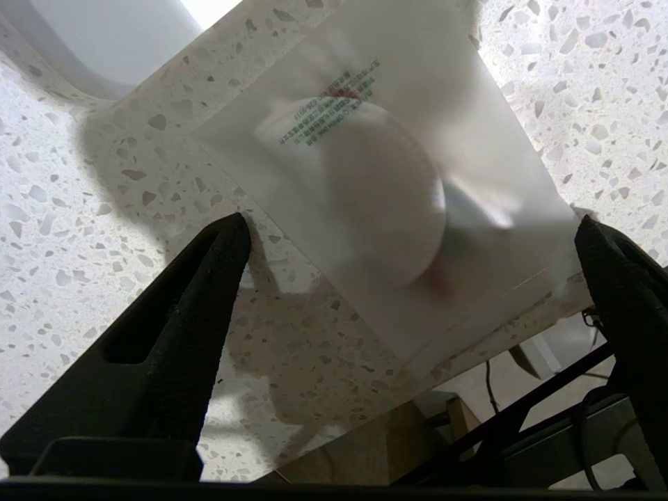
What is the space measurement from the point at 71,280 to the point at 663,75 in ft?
0.565

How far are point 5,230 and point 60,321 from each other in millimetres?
31

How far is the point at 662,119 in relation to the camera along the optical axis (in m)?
0.111

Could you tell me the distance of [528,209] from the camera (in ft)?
0.388

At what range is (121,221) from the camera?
0.434ft

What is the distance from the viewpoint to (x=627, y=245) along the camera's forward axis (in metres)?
0.110

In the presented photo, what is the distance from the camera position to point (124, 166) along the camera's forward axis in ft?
0.411

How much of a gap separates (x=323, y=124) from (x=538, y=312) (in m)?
0.088

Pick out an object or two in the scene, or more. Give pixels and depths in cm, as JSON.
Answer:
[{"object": "flat translucent sachet", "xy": [376, 188], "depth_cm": 11.5}]

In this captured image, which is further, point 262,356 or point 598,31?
point 262,356

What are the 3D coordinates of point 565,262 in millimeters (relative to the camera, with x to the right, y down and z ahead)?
(68, 4, 128)

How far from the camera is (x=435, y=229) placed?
0.119 m

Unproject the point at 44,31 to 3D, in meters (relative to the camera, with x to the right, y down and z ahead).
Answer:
(-0.071, -0.054, 0.120)

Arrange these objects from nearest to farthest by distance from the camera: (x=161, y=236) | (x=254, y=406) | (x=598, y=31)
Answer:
(x=598, y=31) < (x=161, y=236) < (x=254, y=406)

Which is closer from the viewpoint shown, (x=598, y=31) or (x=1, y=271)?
(x=598, y=31)

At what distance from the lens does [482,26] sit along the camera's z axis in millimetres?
104

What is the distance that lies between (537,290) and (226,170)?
9.4 centimetres

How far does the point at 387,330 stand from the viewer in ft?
0.443
